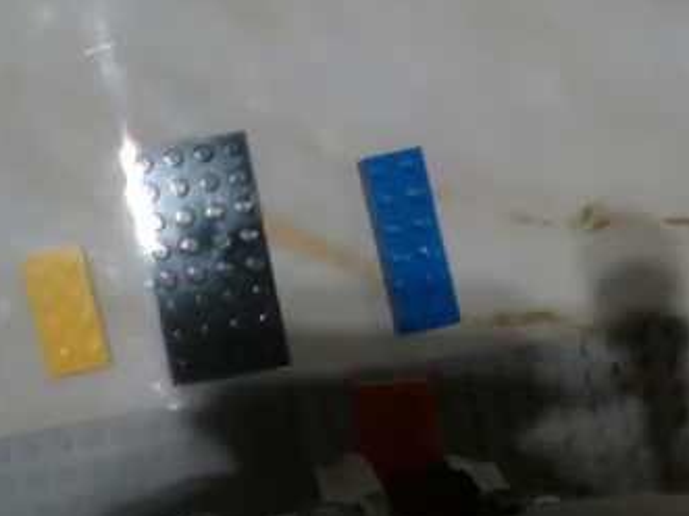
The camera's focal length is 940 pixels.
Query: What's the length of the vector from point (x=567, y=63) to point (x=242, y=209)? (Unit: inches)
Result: 3.9 inches or so.
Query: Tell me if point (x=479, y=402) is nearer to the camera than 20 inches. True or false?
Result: True.
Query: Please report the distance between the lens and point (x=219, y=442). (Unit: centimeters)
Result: Roughly 24.8 centimeters from the viewpoint.
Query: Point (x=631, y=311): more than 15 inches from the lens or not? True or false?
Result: False.
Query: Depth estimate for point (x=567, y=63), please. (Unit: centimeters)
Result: I'd say 26.9 centimeters.
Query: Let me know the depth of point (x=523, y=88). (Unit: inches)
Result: Somewhere near 10.5 inches.
